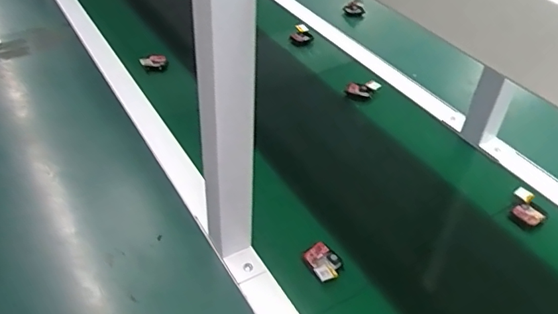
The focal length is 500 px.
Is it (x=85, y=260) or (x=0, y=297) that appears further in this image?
(x=85, y=260)

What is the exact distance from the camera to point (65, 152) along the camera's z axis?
75.1 centimetres

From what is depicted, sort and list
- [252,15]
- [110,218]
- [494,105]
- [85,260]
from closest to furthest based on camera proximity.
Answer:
[252,15]
[85,260]
[110,218]
[494,105]

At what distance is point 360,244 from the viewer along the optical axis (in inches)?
40.11

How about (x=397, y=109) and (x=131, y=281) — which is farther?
(x=397, y=109)

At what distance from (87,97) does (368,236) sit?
23.46 inches

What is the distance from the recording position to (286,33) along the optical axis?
100.0 centimetres

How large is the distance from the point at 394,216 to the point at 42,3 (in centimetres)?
90.3

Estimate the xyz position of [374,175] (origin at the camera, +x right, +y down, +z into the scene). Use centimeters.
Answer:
(18.5, 3.7, 96.7)

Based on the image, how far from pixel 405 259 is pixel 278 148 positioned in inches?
13.43

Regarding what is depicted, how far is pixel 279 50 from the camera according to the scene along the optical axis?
92.2cm

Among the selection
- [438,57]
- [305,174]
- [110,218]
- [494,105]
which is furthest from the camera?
[438,57]

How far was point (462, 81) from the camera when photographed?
1215 millimetres

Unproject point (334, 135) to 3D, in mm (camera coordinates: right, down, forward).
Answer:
(105, -40, 932)

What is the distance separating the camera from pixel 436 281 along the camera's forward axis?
3.130ft

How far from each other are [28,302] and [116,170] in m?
0.237

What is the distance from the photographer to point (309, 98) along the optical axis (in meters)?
0.883

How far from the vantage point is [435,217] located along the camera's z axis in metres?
0.961

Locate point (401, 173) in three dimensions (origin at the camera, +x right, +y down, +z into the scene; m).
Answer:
(0.235, 0.031, 0.956)

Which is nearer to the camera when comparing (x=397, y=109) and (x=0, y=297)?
(x=0, y=297)

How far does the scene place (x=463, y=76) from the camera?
120.7 centimetres

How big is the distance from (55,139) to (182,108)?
0.672 feet

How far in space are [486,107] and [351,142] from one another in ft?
0.892
